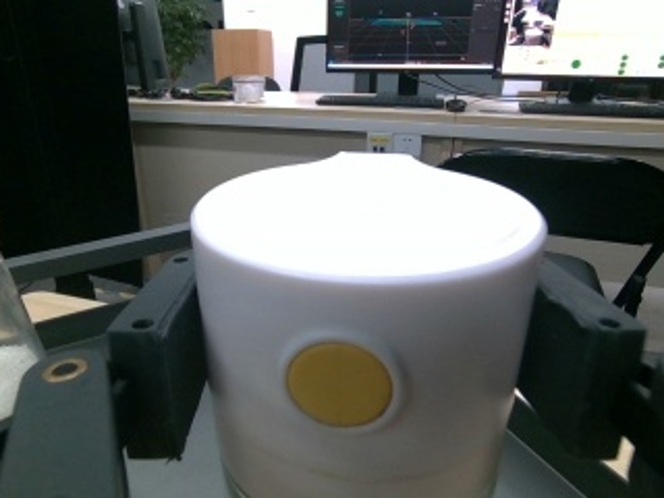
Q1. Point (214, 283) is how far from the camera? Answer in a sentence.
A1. It's roughly 0.07 m from the lens.

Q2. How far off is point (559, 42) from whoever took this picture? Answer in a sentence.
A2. The camera is 1.44 m from point (559, 42).

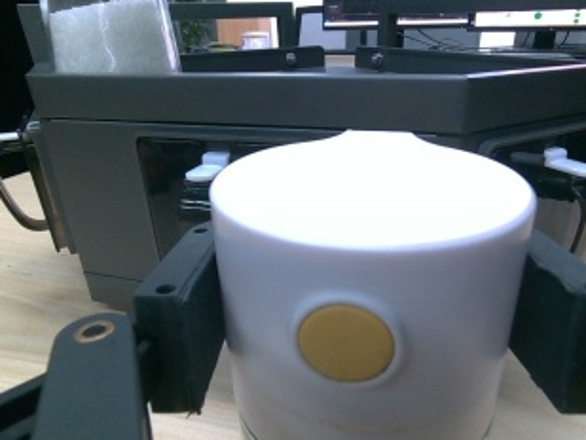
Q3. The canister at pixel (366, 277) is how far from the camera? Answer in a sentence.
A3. It's roughly 0.06 m from the lens.

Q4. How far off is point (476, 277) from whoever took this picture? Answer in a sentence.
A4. The camera is 0.06 m from point (476, 277).

